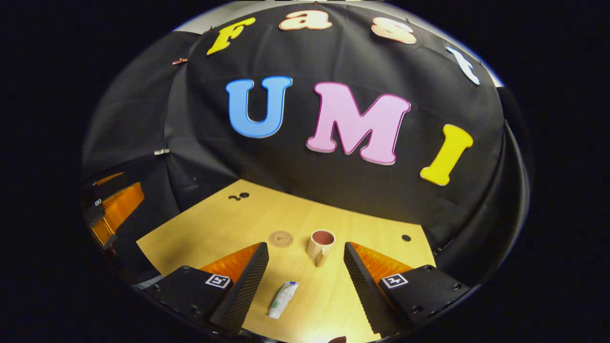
The additional distance from the camera to point 366,224, beyond point 309,136, is 12 cm.
From the lens, point 426,115 is about 39 cm away.
Taking depth into account, point 430,209 and point 309,136 are 70 cm apart.
The camera's distance to point 379,247 comes out to 52 cm.
The camera is separated from point 252,225 by 58 cm.
Point 430,209 lies at roughly 55 cm from the camera.
In this image, the depth of point 211,235 is roughly 47 cm.
